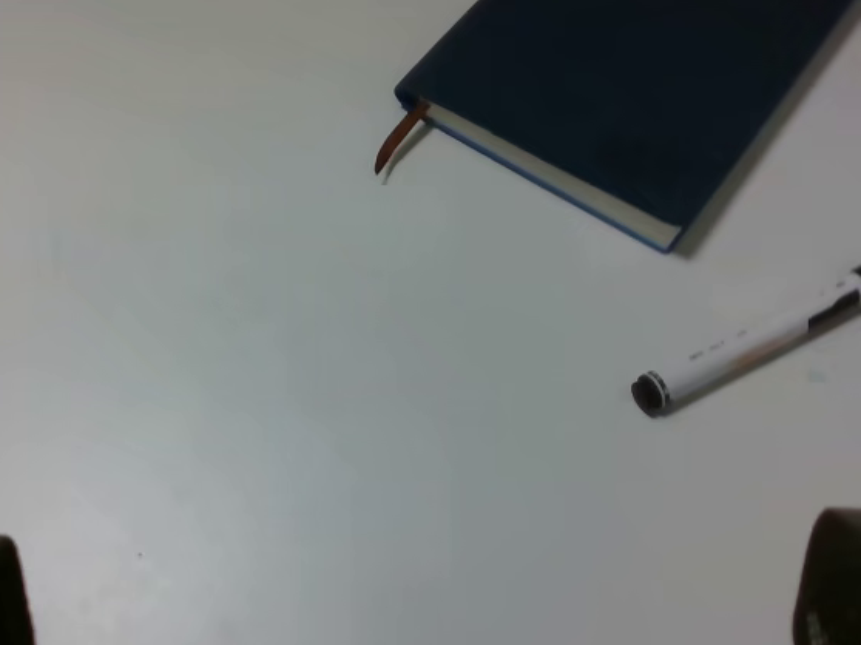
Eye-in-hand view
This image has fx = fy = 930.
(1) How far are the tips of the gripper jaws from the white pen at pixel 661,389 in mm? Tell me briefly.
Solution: About 277 mm from the white pen at pixel 661,389.
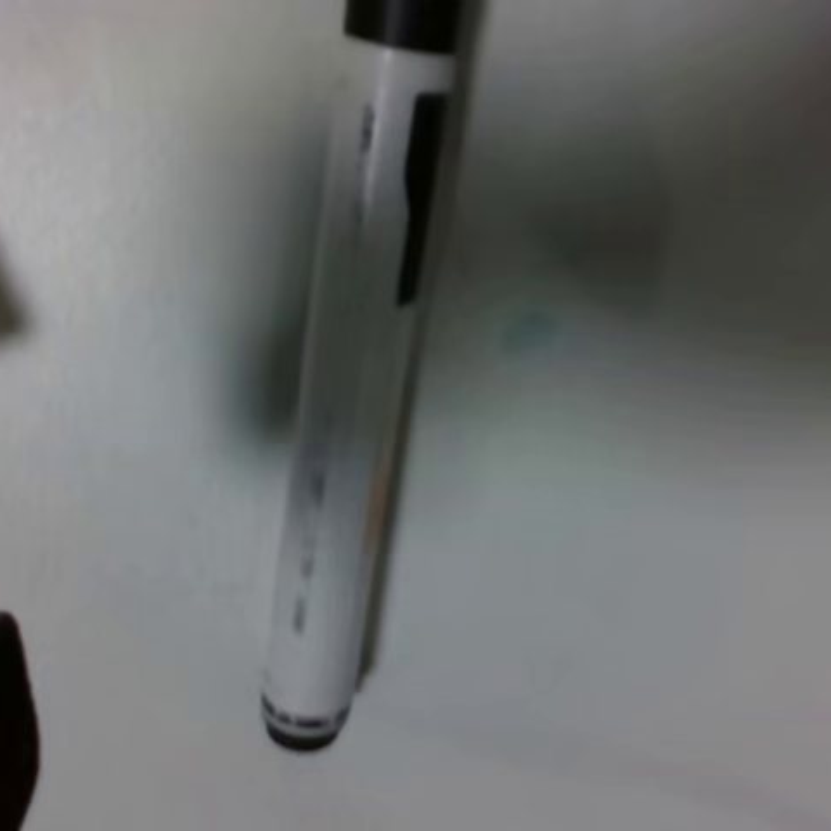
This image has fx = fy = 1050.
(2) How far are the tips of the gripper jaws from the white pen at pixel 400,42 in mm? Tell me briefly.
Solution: About 75 mm from the white pen at pixel 400,42.
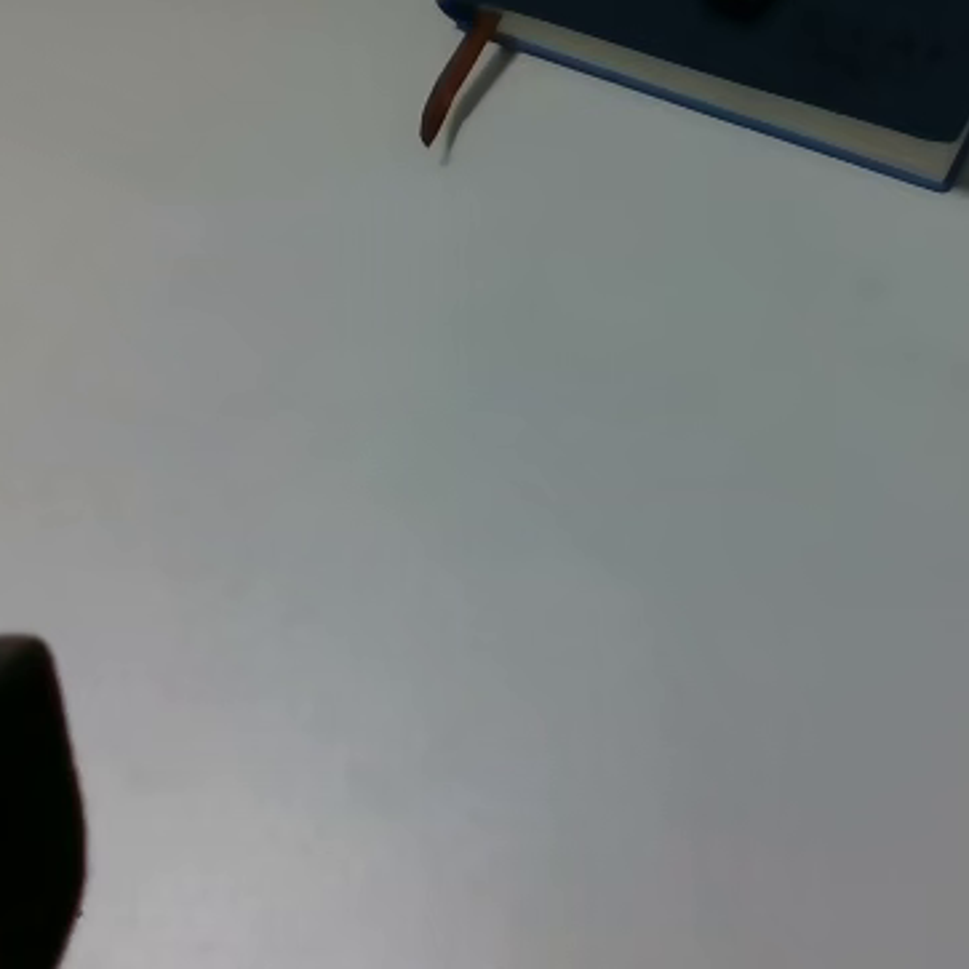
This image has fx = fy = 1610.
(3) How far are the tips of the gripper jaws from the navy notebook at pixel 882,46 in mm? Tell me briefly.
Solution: About 319 mm from the navy notebook at pixel 882,46.
